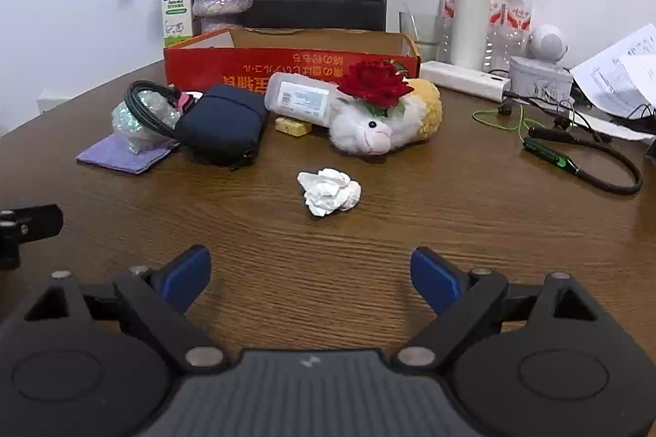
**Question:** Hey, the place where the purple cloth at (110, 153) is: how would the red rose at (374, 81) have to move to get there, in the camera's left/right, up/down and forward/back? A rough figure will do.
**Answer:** Left 25 cm / down 6 cm / forward 2 cm

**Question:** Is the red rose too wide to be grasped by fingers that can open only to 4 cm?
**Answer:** Yes

